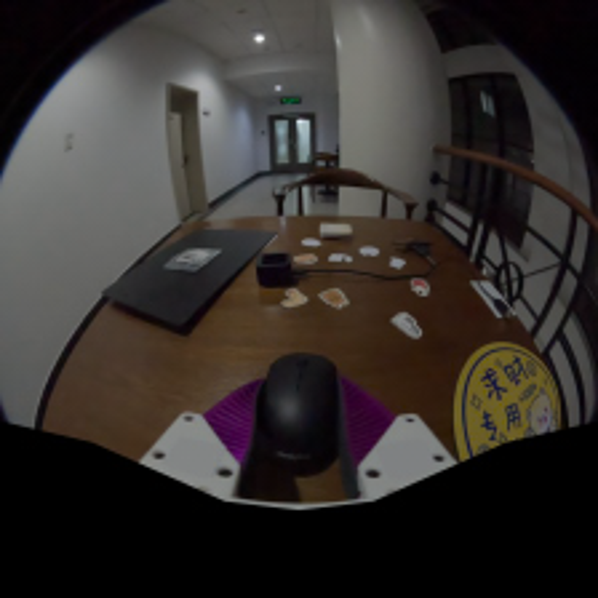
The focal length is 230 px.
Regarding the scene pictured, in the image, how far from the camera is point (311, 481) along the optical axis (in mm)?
133

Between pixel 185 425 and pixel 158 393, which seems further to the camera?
pixel 158 393

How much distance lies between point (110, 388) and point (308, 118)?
7184mm

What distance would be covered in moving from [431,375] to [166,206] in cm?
295.5

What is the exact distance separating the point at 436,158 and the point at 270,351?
1552 mm

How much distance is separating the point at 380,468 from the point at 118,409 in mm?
249

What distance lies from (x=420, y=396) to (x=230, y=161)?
5198 millimetres

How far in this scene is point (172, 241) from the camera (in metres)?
0.51

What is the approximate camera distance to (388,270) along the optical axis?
0.37 meters

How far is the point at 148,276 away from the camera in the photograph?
1.167ft

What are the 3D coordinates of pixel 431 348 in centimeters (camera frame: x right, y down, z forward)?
(15.1, 5.8, 23.3)

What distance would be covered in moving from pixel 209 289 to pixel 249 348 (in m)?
0.12

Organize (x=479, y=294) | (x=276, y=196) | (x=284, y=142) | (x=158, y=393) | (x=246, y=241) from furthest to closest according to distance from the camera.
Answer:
(x=284, y=142) > (x=276, y=196) > (x=246, y=241) > (x=479, y=294) > (x=158, y=393)

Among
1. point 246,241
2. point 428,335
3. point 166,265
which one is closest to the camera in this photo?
point 428,335

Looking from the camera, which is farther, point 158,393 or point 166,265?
point 166,265

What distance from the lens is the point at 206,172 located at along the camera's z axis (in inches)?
125.93

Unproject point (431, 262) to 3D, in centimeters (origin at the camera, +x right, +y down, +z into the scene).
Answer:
(24.7, -6.6, 38.6)

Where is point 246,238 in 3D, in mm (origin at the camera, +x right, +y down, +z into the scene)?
(-110, -125, 473)

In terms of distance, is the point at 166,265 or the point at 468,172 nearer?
the point at 166,265

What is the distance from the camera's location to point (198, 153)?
9.157 ft

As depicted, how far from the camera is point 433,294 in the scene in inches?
12.33

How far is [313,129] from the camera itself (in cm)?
534.6

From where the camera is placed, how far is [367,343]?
24.8cm
